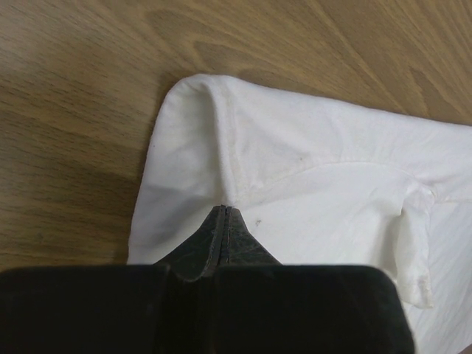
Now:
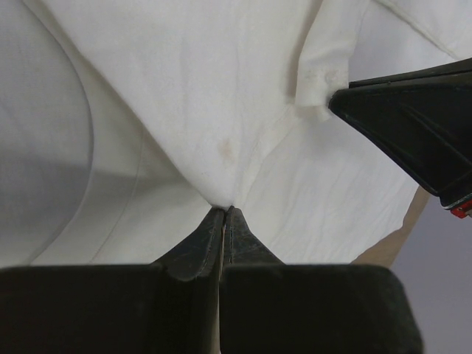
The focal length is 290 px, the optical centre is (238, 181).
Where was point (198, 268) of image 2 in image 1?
on the gripper
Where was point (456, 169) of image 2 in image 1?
out of view
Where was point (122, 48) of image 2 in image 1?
hidden
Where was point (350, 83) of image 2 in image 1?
moved
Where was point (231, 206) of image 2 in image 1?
on the gripper
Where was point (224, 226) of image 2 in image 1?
on the gripper
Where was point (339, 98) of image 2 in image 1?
moved
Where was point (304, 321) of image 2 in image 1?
on the gripper
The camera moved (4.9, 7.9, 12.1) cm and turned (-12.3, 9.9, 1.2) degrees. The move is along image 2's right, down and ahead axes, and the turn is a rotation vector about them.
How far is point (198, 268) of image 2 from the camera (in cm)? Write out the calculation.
Same point in image 1: it moves with the camera, so can't triangulate
Estimated depth ~ 7.3 cm
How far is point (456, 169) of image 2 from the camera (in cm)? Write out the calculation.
Same point in image 1: out of view, so can't triangulate
Estimated depth ~ 14.9 cm
